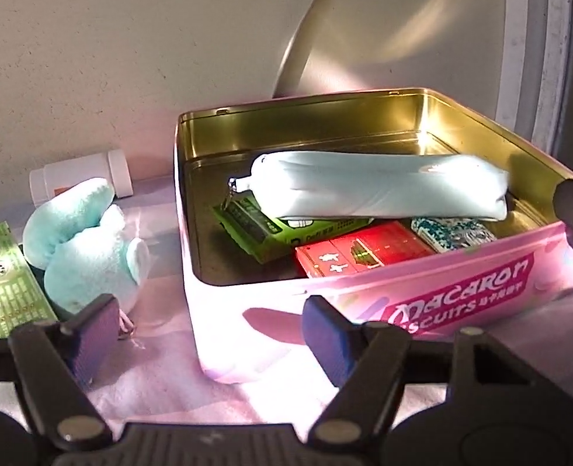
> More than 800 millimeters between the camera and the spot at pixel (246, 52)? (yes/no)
no
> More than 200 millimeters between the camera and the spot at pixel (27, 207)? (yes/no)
yes
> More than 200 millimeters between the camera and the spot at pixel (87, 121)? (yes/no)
yes
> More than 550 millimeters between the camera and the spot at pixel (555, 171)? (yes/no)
no
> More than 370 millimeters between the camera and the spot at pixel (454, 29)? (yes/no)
yes
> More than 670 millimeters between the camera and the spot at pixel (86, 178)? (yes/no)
no
